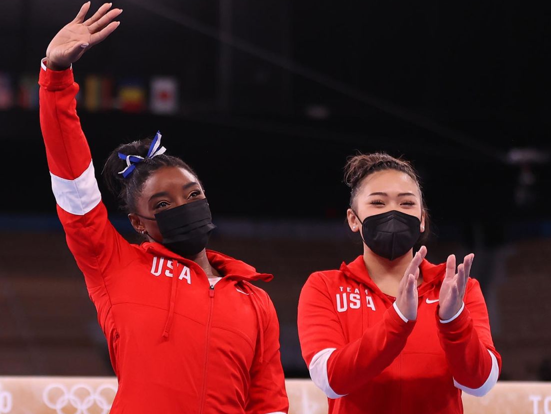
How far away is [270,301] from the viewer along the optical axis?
13.7 feet

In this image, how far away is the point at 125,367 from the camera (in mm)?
3458

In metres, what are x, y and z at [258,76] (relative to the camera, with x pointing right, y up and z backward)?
(-0.18, 1.41, -14.72)

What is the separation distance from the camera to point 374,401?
382 centimetres

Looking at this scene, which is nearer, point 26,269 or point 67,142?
point 67,142

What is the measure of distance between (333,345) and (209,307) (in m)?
0.40

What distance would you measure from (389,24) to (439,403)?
452 inches

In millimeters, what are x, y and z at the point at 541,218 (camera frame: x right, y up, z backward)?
(3836, -170, -19589)

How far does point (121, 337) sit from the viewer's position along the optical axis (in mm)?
3516

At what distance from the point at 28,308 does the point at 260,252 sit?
3.87 meters

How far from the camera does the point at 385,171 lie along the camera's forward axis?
4.33 meters

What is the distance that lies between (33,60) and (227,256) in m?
10.9

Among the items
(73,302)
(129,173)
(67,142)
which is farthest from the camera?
(73,302)

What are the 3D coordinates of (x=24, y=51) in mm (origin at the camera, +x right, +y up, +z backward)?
(-2735, 1686, -14758)

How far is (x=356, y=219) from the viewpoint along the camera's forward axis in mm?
4333

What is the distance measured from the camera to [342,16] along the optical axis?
49.0ft

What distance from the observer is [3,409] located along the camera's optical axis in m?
5.40

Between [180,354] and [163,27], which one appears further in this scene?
[163,27]

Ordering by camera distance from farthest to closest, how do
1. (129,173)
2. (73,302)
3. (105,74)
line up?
(73,302) > (105,74) > (129,173)

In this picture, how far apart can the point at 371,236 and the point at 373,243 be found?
2 centimetres

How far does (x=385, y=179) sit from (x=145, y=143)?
0.76 metres

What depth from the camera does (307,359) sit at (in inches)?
154
